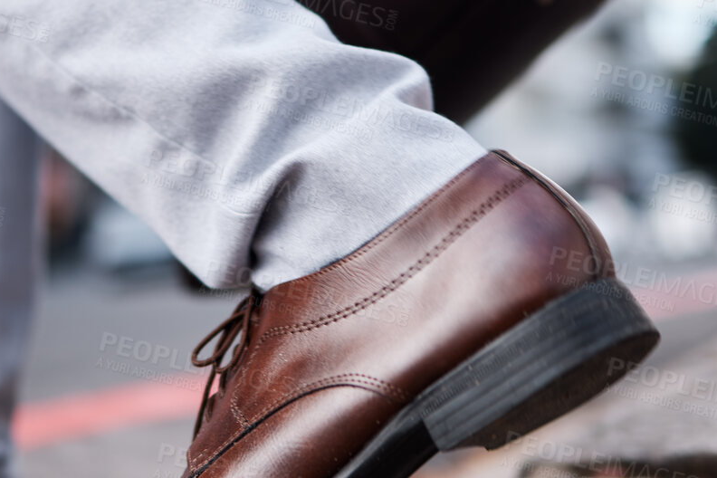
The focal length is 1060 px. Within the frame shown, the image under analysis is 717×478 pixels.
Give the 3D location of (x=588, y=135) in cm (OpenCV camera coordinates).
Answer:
(817, -374, 3902)

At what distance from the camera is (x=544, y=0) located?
93cm

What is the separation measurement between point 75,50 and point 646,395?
1.81 metres

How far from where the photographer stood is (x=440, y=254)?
0.75 metres

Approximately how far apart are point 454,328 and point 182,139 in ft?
0.77

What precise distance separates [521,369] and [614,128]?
137 ft

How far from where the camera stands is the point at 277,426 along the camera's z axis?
2.49 feet

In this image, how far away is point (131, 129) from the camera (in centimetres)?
77

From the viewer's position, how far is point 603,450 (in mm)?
1469

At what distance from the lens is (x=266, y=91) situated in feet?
2.44

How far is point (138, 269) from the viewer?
1406cm

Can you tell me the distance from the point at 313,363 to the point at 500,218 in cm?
17

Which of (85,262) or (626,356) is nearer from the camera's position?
(626,356)

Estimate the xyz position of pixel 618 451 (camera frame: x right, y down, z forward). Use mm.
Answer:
(335, 275, 1441)

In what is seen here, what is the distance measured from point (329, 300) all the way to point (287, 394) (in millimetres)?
74

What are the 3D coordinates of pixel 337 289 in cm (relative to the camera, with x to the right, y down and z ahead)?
(-2, 4, 77)

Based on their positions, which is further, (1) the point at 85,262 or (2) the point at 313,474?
(1) the point at 85,262

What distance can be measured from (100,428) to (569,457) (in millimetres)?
1426

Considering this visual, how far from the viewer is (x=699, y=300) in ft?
27.6

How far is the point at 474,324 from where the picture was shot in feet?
2.43

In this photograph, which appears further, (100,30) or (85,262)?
(85,262)
